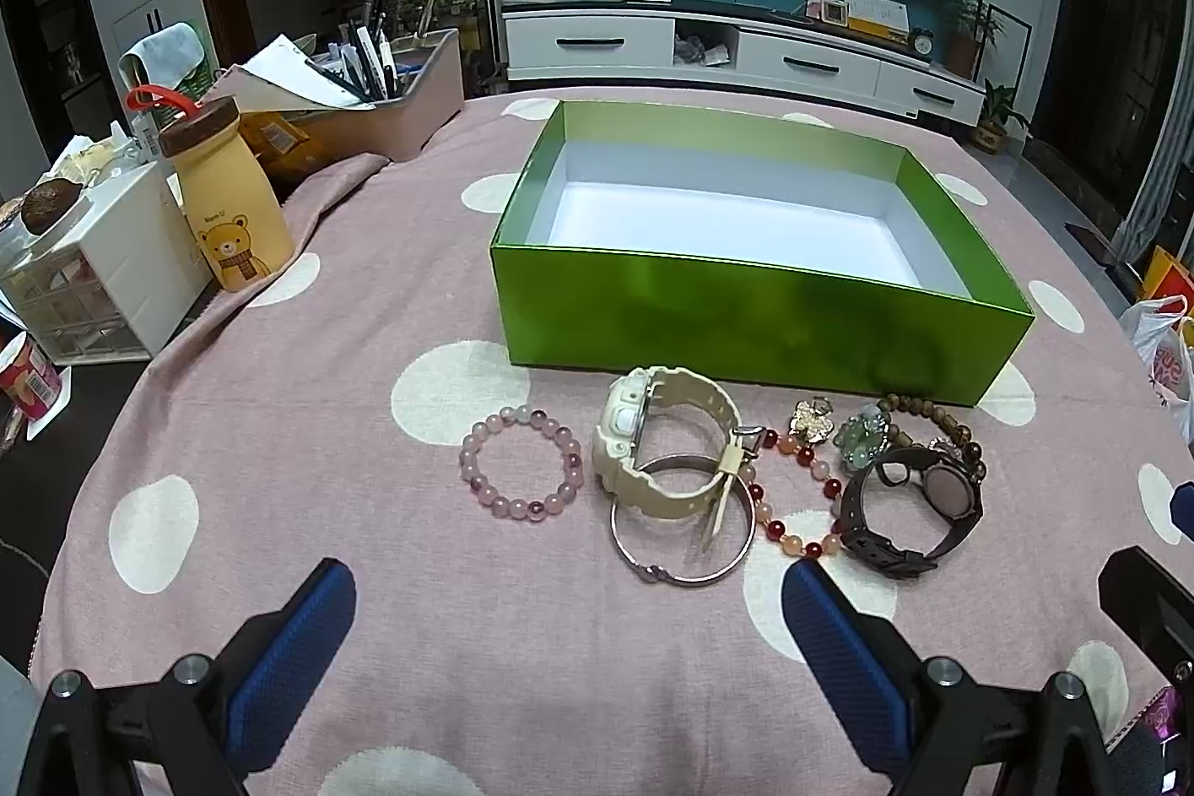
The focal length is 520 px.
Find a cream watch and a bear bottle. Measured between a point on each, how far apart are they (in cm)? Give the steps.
Cream watch: pixel (639, 484), depth ≈ 18.9 cm
Bear bottle: pixel (230, 207), depth ≈ 28.4 cm
Gap in the image plane ≈ 31.0 cm
Depth gap = 28.4 - 18.9 = 9.5 cm
Straight-line distance = sqrt(gap in the image plane^2 + depth gap^2) = sqrt(31.0^2 + 9.5^2) = 32.4 cm
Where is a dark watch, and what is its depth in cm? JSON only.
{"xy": [948, 484], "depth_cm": 19.0}
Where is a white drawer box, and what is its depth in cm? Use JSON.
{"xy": [545, 39], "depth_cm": 147.7}
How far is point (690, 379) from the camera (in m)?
0.22
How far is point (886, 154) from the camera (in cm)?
30.7
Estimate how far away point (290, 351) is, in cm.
28.2
